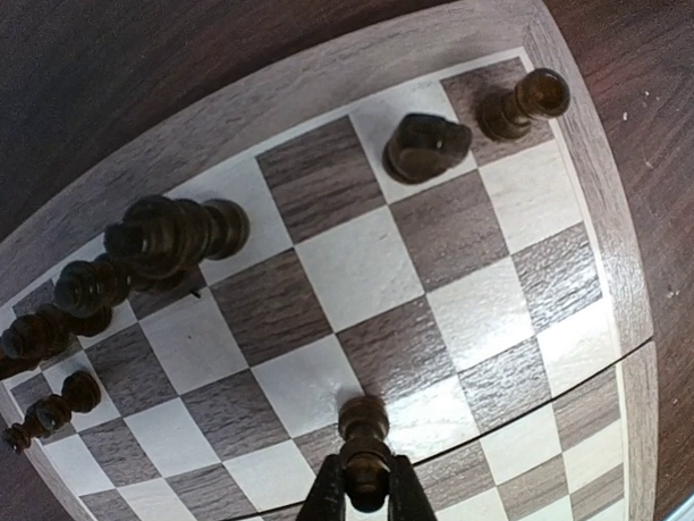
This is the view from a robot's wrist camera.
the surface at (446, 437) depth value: 5 in
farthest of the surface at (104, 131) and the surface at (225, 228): the surface at (104, 131)
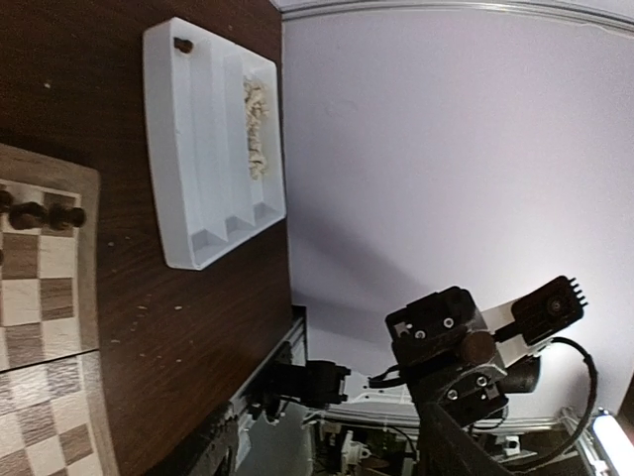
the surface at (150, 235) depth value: 12 in
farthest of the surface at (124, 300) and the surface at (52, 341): the surface at (124, 300)
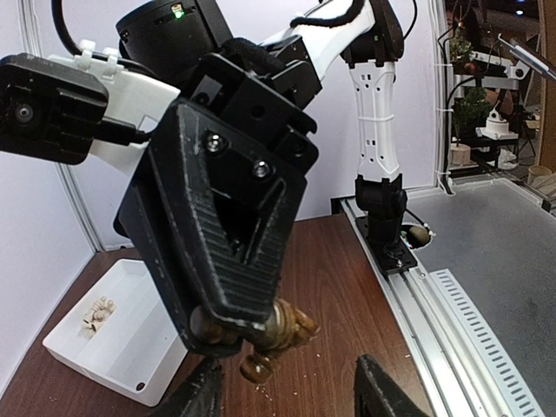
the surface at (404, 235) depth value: 22 in
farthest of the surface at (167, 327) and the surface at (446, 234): the surface at (446, 234)
